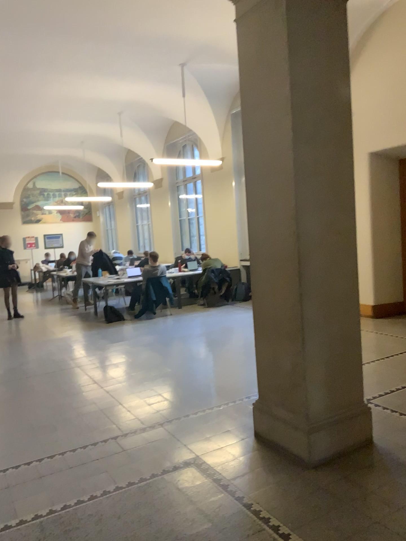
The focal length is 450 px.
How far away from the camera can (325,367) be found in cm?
300

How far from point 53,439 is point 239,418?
1.46 m

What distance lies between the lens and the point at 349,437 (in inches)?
120

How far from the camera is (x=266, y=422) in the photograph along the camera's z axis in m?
3.24

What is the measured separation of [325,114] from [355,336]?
1.50m

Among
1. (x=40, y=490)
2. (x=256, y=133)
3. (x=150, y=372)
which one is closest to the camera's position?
(x=40, y=490)

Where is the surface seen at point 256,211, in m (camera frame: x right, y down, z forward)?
(0.37, -0.37, 3.14)

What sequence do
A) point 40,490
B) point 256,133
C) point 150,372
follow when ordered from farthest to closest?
point 150,372
point 256,133
point 40,490

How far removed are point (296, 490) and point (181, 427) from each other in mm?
1162

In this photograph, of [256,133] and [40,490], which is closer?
[40,490]

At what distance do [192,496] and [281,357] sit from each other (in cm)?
108

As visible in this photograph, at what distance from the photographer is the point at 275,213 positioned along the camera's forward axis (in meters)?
3.03

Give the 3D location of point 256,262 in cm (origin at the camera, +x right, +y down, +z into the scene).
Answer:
(39, -2, 324)

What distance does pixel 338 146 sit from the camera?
9.64ft

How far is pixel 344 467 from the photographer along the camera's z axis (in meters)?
2.85

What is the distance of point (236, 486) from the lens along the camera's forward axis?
106 inches

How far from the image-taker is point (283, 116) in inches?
113

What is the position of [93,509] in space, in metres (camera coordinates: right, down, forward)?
(-0.62, 1.40, 2.58)

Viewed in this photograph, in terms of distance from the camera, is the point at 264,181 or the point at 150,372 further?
the point at 150,372

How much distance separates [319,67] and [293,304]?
1527 mm

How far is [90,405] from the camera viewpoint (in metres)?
4.08

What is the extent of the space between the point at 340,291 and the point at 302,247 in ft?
1.42
